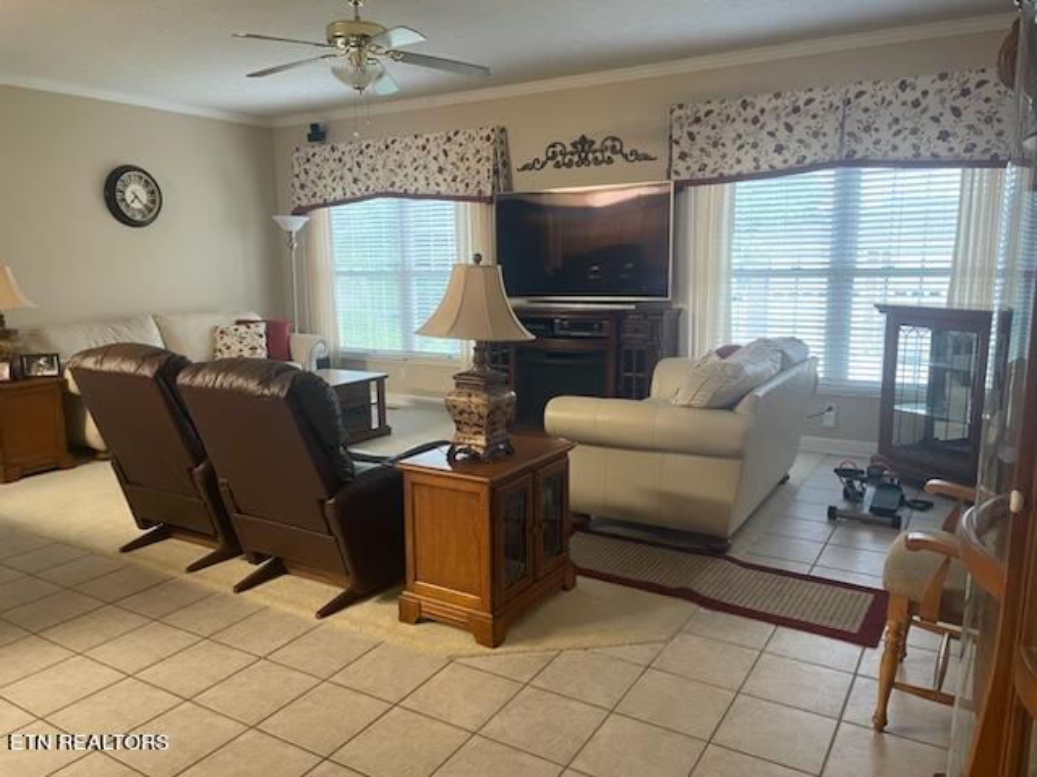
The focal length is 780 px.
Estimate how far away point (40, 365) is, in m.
5.039
